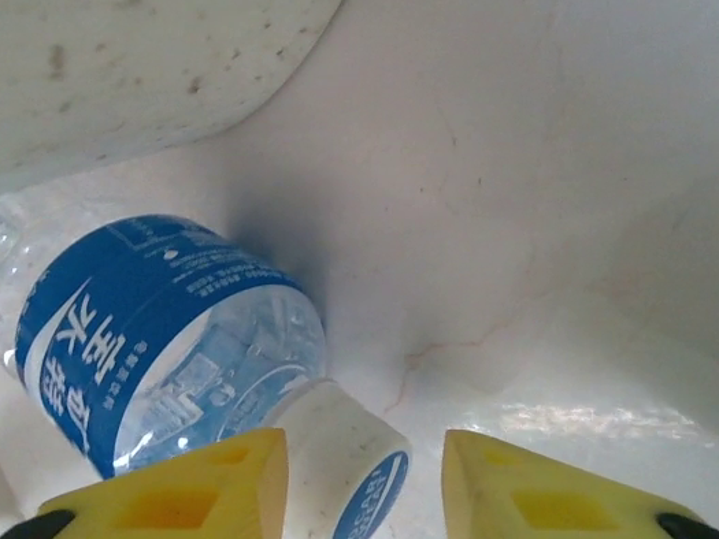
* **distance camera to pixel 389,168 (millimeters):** 114
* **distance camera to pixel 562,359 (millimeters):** 103
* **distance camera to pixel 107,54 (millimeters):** 75
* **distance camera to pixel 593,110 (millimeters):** 84
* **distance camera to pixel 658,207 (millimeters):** 83
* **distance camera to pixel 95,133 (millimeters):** 90
